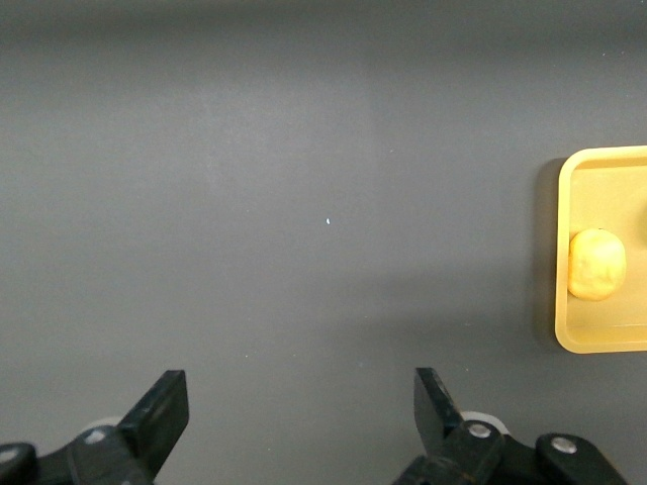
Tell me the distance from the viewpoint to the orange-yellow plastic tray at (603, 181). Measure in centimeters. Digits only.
50.4
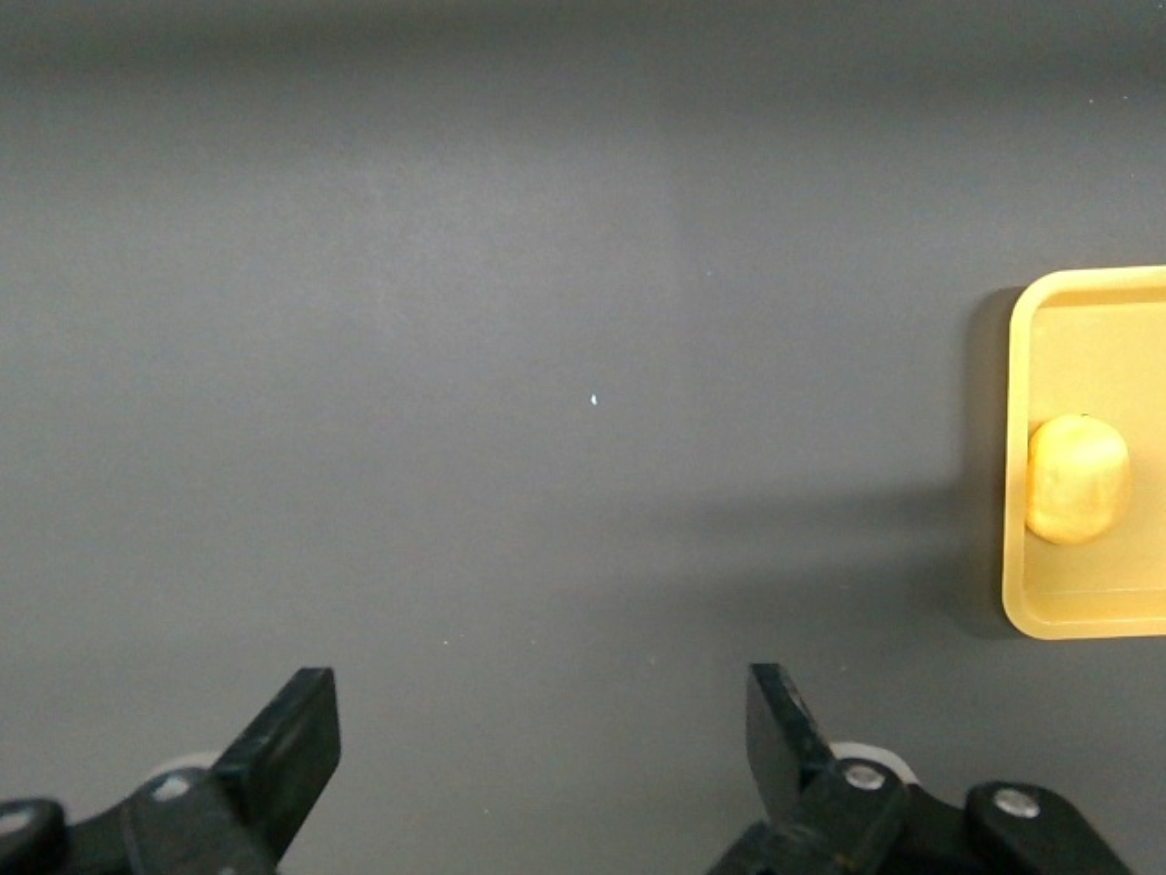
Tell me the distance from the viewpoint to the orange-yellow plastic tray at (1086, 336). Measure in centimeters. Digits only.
50.5
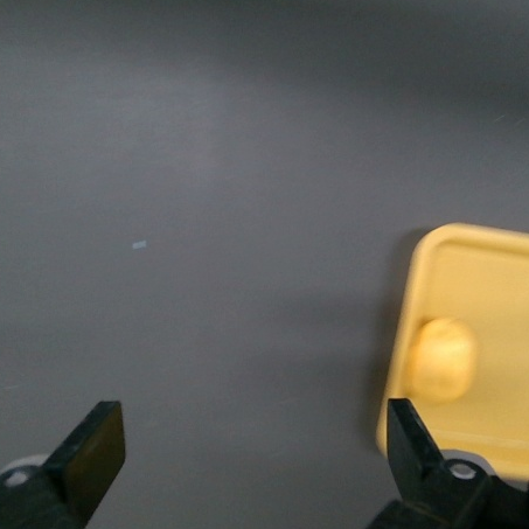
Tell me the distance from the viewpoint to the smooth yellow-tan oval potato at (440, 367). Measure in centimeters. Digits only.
45.4
